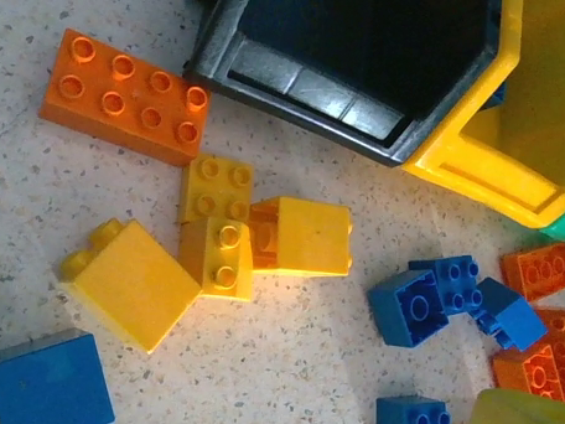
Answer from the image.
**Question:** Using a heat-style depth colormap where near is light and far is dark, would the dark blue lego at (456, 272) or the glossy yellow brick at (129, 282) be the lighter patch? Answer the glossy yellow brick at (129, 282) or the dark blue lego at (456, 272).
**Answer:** the glossy yellow brick

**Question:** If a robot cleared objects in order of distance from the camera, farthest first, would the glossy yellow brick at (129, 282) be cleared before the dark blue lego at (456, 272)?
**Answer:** no

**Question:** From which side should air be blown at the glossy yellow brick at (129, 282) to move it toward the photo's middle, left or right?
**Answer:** left

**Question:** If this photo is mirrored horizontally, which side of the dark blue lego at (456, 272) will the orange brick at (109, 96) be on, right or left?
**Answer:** right

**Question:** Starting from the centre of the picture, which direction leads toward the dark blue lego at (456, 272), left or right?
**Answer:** right

